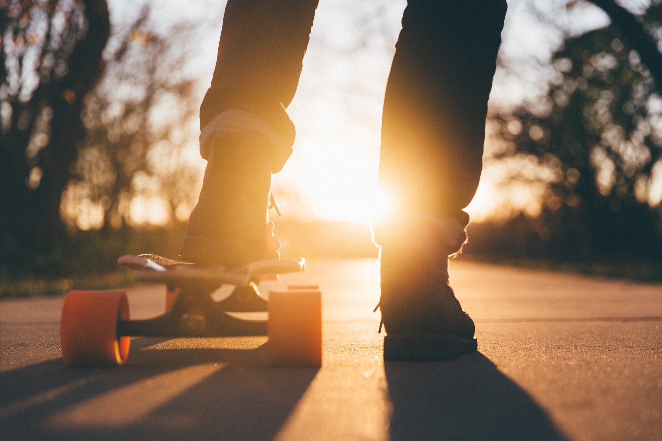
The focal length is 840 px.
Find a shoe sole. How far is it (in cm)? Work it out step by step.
Position in the image: (426, 347)
Opposite edges: (384, 348), (477, 346)
Apparent size = √((477 - 384)² + (348 - 346)²) = 93 px
Physical size ≈ 9.8 cm
Depth = focal length × physical size / apparent size = 840 × 9.8 / 93 = 88.5 cm
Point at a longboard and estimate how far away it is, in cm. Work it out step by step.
Position in the image: (191, 310)
Opposite edges: (62, 318), (320, 302)
Apparent size = √((320 - 62)² + (318 - 302)²) = 258 px
Physical size ≈ 26.0 cm
Depth = focal length × physical size / apparent size = 840 × 26.0 / 258 = 84.7 cm
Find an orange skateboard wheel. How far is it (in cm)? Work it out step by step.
Position in the image: (93, 328)
Opposite edges: (90, 365), (97, 291)
Apparent size = √((97 - 90)² + (365 - 291)²) = 74 px
Physical size ≈ 7.4 cm
Depth = focal length × physical size / apparent size = 840 × 7.4 / 74 = 84.0 cm
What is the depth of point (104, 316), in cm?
83.5
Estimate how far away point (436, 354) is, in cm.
88.6
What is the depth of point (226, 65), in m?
0.955
